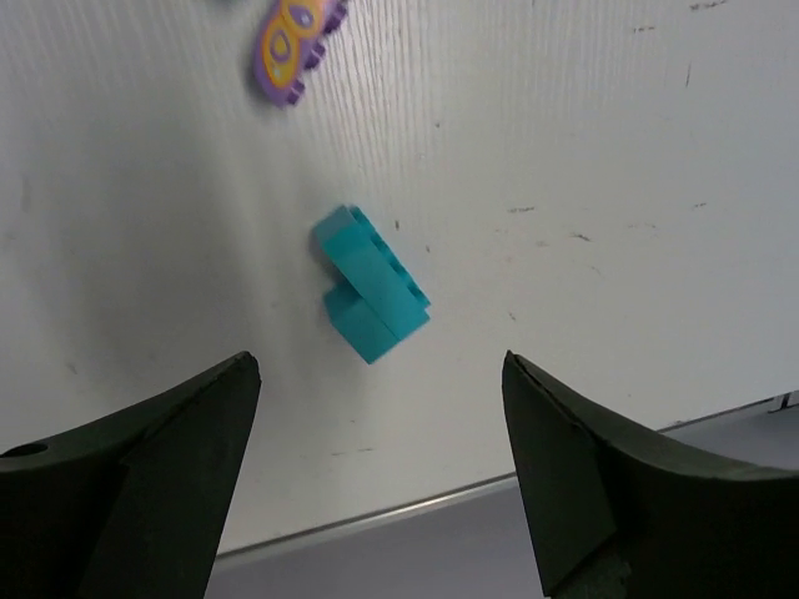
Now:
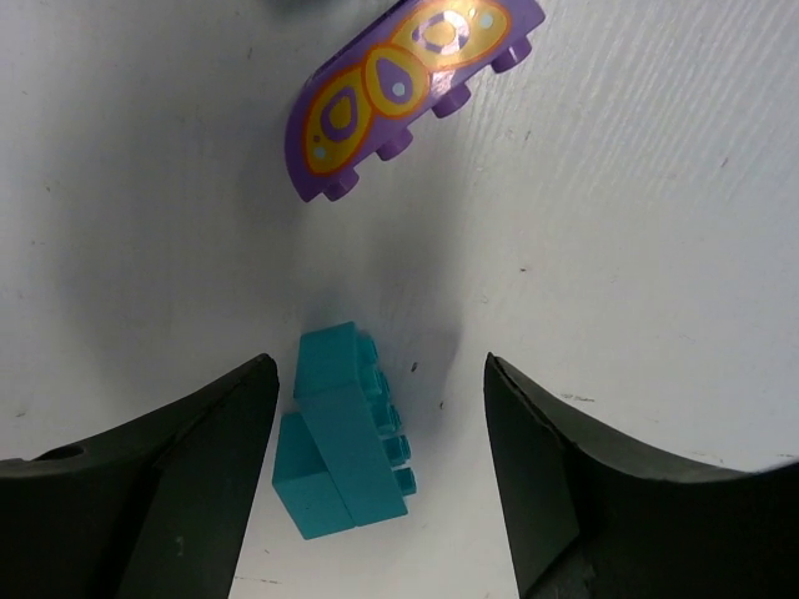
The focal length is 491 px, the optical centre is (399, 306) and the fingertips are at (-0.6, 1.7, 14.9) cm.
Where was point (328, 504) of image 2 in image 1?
[374, 328]
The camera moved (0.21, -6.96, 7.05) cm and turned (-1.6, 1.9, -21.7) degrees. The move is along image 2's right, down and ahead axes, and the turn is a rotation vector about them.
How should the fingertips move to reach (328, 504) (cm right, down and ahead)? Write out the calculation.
In image 1: (374, 328)
Lens distortion: small
Without the rotation = (374, 328) rotated by (1.6, -1.9, 21.7) degrees = (354, 301)
Shift in y = 301 - 504 = -203 px
Pixels from centre = 301 - 306 = -5 px
Depth = (focal length * move down - pixels from centre * move ahead) / shift = (491 * (-6.96) - (-5) * 7.05) / (-203) = (-3417.36 - (-35.25)) / (-203) = -3382.11 / (-203) = 16.7 cm
Right of the camera = (x - centre x) * depth / focal length = (328 - 399) * 16.7 / 491 = -2.4 cm
Down from the camera = (y - centre y) * depth / focal length = (504 - 306) * 16.7 / 491 = 6.7 cm
From the fingertips = (right, down, depth) - fingertips = (-2.4, 6.7, 16.7) - (-0.6, 1.7, 14.9) = (-1.8, 5.0, 1.8) cm
Between the fingers? no
